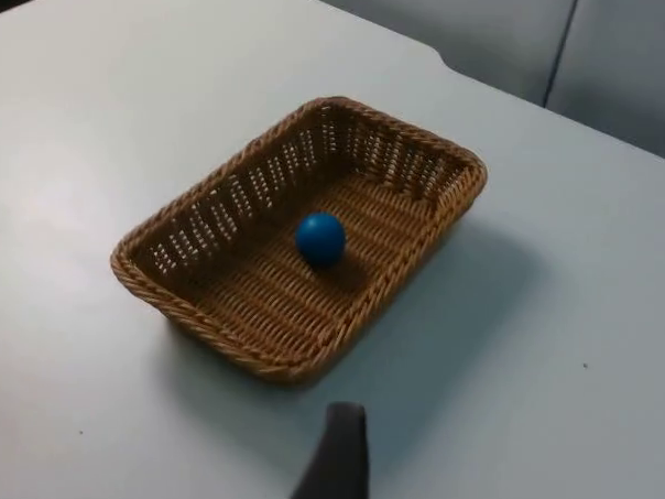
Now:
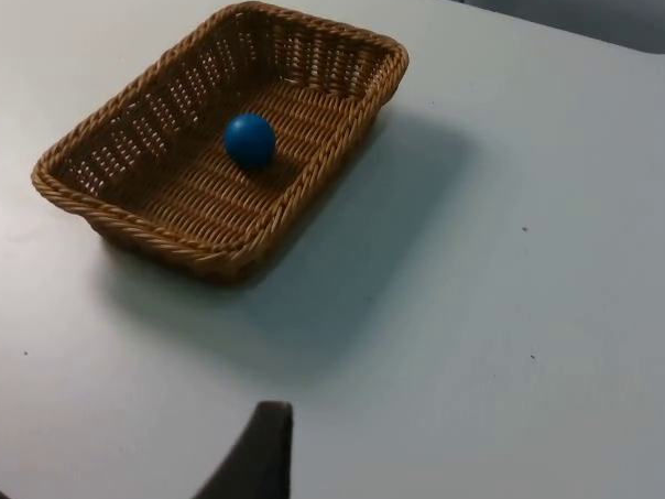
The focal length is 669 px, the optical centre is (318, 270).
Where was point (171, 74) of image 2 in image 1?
[253, 163]
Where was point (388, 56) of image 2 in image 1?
[466, 169]
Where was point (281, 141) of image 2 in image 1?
[350, 238]
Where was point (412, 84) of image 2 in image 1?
[486, 191]
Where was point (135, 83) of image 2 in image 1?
[219, 171]
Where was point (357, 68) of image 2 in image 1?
[433, 174]
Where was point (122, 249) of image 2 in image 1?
[186, 336]
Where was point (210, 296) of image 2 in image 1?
[264, 396]
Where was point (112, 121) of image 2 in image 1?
[193, 207]
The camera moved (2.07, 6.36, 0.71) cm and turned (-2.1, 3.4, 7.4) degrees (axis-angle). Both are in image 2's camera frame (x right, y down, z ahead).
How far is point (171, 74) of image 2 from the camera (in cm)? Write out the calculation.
In image 1: (253, 163)
Lens distortion: small
Corrected for the turn = (253, 163) rotated by (2.1, -3.4, -7.4) degrees = (197, 149)
Shift in y = 149 − 74 = 75 px
Pixels from centre = 149 − 270 = -121 px
Depth = (focal length × move down − pixels from centre × move ahead) ÷ shift = (669 × 6.36 − (-121) × 0.71) ÷ 75 = (4254.84 − (-85.91)) ÷ 75 = 4340.75 ÷ 75 = 57.9 cm
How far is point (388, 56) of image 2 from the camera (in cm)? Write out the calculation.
In image 1: (466, 169)
Lens distortion: small
Corrected for the turn = (466, 169) rotated by (2.1, -3.4, -7.4) degrees = (410, 129)
Shift in y = 129 − 56 = 73 px
Pixels from centre = 129 − 270 = -141 px
Depth = (focal length × move down − pixels from centre × move ahead) ÷ shift = (669 × 6.36 − (-141) × 0.71) ÷ 73 = (4254.84 − (-100.11)) ÷ 73 = 4354.95 ÷ 73 = 59.7 cm
